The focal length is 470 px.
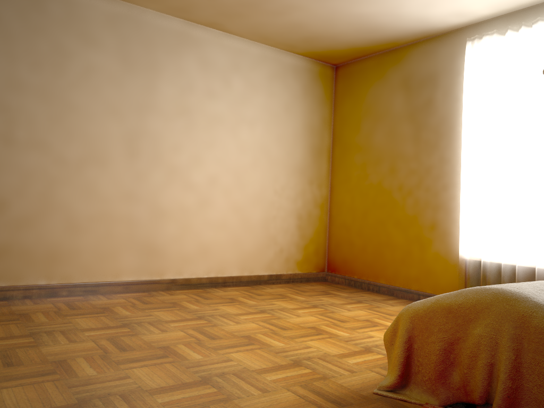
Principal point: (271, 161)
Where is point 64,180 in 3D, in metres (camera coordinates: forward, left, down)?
(3.70, 1.63, 0.15)

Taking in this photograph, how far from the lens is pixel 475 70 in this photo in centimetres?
394

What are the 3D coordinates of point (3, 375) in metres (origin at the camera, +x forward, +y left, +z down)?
(1.98, 1.13, 0.90)

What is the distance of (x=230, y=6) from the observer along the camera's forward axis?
4033 mm

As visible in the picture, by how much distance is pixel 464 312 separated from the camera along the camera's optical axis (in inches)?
72.6

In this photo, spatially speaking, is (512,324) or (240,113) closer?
(512,324)

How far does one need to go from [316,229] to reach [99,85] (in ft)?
8.92

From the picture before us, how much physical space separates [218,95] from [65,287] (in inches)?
84.4

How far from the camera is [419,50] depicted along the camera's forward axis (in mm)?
4542

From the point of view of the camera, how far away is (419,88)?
4.50 meters

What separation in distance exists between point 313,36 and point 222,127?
1.27 m

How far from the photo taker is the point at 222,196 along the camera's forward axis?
4529 millimetres

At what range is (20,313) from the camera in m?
3.05

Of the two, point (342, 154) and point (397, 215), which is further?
point (342, 154)

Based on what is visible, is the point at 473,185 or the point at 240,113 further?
the point at 240,113

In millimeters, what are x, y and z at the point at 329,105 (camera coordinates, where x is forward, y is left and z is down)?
(5421, -660, -651)

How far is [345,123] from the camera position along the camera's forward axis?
5262mm

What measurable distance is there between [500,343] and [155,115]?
3.27m

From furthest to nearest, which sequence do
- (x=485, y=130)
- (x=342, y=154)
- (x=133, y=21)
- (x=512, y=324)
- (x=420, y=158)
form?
(x=342, y=154) → (x=420, y=158) → (x=133, y=21) → (x=485, y=130) → (x=512, y=324)

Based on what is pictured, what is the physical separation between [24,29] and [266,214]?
271cm

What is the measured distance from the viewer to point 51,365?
213cm

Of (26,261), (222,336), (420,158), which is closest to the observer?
(222,336)

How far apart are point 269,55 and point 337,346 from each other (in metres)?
3.17
